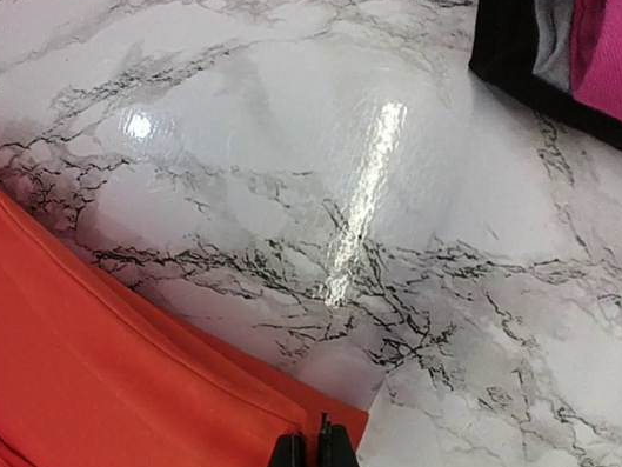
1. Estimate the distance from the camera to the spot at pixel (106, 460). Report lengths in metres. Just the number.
0.189
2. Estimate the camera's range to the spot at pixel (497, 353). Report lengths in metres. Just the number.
0.158
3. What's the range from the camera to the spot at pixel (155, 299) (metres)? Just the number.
0.188
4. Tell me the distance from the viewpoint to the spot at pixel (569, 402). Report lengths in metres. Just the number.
0.150
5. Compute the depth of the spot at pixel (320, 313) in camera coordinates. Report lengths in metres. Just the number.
0.173
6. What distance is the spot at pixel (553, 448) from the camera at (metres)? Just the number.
0.151
